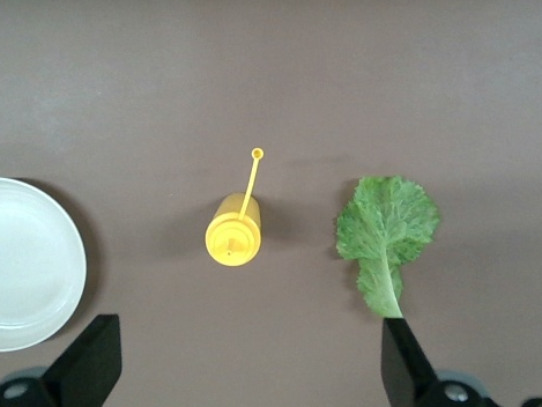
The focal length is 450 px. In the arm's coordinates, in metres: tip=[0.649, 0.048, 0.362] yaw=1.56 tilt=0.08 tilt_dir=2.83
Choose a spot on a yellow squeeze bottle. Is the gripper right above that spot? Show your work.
Yellow squeeze bottle: pixel (234, 236)
Going straight down, the gripper lands at: (265, 204)
Error right in the image ≈ -0.025 m
Error up in the image ≈ -0.007 m
Image right, in the arm's axes = (cos(yaw), sin(yaw)) = (cos(1.56), sin(1.56)) = (0.011, 1.000)
Image up, in the arm's axes = (-sin(yaw), cos(yaw)) = (-1.000, 0.011)
Move = error right × image right + error up × image up = -0.025 × (0.011, 1.000) + (-0.007) × (-1.000, 0.011) = (0.007, -0.025) m
Target = tip + move = (0.649, 0.048) + (0.007, -0.025) = (0.656, 0.023) m
Length of the move = √(0.007² + (-0.025)²) = 0.026 m
Lined up (within 0.02 m)? 0.026 ≥ 0.02, so no
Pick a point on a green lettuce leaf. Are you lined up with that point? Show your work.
Green lettuce leaf: pixel (386, 227)
Going straight down, the gripper lands at: (265, 204)
Error right in the image ≈ 0.138 m
Error up in the image ≈ -0.026 m
Image right, in the arm's axes = (cos(yaw), sin(yaw)) = (cos(1.56), sin(1.56)) = (0.011, 1.000)
Image up, in the arm's axes = (-sin(yaw), cos(yaw)) = (-1.000, 0.011)
Move = error right × image right + error up × image up = 0.138 × (0.011, 1.000) + (-0.026) × (-1.000, 0.011) = (0.028, 0.138) m
Target = tip + move = (0.649, 0.048) + (0.028, 0.138) = (0.677, 0.186) m
Length of the move = √(0.028² + 0.138²) = 0.141 m
Lined up (within 0.02 m)? 0.141 ≥ 0.02, so no
